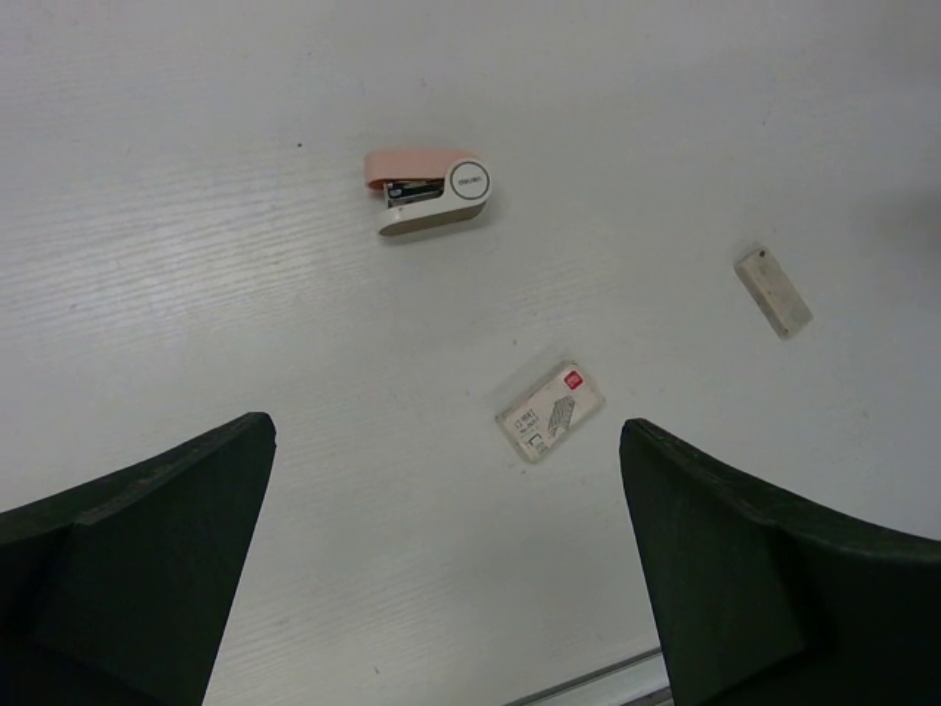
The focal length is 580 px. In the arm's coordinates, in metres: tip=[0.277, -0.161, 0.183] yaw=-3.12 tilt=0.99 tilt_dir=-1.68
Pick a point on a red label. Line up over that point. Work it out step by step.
Red label: pixel (574, 380)
Going straight down, the gripper lands at: (395, 420)
Offset right in the picture ≈ 0.096 m
Offset up in the picture ≈ 0.022 m
Picture right, in the arm's axes = (cos(yaw), sin(yaw)) = (cos(-3.12), sin(-3.12)) = (-1.000, -0.022)
Picture up, in the arm's axes = (-sin(yaw), cos(yaw)) = (0.022, -1.000)
Move = offset right × picture right + offset up × picture up = 0.096 × (-1.000, -0.022) + 0.022 × (0.022, -1.000) = (-0.096, -0.024) m
Target = tip + move = (0.277, -0.161) + (-0.096, -0.024) = (0.181, -0.185) m
Length of the move = √((-0.096)² + (-0.024)²) = 0.099 m
Lined up already (within 0.02 m)? 0.099 ≥ 0.02, so no
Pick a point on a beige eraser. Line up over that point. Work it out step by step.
Beige eraser: pixel (775, 291)
Going straight down, the gripper lands at: (395, 420)
Offset right in the picture ≈ 0.228 m
Offset up in the picture ≈ 0.077 m
Picture right, in the arm's axes = (cos(yaw), sin(yaw)) = (cos(-3.12), sin(-3.12)) = (-1.000, -0.022)
Picture up, in the arm's axes = (-sin(yaw), cos(yaw)) = (0.022, -1.000)
Move = offset right × picture right + offset up × picture up = 0.228 × (-1.000, -0.022) + 0.077 × (0.022, -1.000) = (-0.226, -0.082) m
Target = tip + move = (0.277, -0.161) + (-0.226, -0.082) = (0.051, -0.243) m
Length of the move = √((-0.226)² + (-0.082)²) = 0.240 m
Lined up already (within 0.02 m)? 0.240 ≥ 0.02, so no
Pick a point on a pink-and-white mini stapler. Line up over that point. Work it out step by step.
Pink-and-white mini stapler: pixel (430, 193)
Going straight down, the gripper lands at: (395, 420)
Offset right in the picture ≈ 0.015 m
Offset up in the picture ≈ 0.118 m
Picture right, in the arm's axes = (cos(yaw), sin(yaw)) = (cos(-3.12), sin(-3.12)) = (-1.000, -0.022)
Picture up, in the arm's axes = (-sin(yaw), cos(yaw)) = (0.022, -1.000)
Move = offset right × picture right + offset up × picture up = 0.015 × (-1.000, -0.022) + 0.118 × (0.022, -1.000) = (-0.012, -0.118) m
Target = tip + move = (0.277, -0.161) + (-0.012, -0.118) = (0.265, -0.279) m
Length of the move = √((-0.012)² + (-0.118)²) = 0.119 m
Lined up already (within 0.02 m)? 0.119 ≥ 0.02, so no
